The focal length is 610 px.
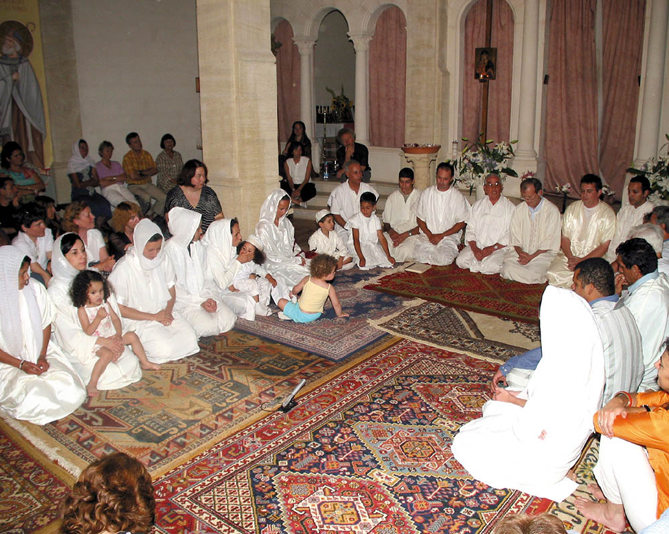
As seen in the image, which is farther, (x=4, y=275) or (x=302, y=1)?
(x=302, y=1)

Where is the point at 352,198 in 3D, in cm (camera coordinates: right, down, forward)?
(25, -95, 848)

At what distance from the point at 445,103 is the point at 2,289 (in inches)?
335

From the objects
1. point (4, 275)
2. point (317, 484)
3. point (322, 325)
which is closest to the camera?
point (317, 484)

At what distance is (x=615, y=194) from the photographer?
10539mm

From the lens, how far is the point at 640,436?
2.79 m

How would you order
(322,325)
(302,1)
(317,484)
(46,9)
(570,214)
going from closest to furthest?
(317,484)
(322,325)
(570,214)
(46,9)
(302,1)

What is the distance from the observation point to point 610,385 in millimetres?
3596

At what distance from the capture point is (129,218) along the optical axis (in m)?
6.09

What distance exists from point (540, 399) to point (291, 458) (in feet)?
5.17

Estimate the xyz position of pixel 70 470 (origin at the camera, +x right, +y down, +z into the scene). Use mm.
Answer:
(-1624, 1255, 3768)

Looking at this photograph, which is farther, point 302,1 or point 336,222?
point 302,1

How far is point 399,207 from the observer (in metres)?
8.66

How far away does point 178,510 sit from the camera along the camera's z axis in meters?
3.42

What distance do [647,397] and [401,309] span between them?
10.8ft

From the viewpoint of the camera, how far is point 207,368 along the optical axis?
5082 mm

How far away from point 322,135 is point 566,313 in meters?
10.9

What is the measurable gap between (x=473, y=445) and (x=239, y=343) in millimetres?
2586

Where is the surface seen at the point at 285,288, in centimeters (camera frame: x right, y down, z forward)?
(-53, 24, 672)

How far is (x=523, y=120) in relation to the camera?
1007 centimetres

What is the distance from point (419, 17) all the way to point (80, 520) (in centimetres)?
1021

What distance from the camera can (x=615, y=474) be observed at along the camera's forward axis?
3.09 m

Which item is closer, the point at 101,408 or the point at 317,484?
the point at 317,484
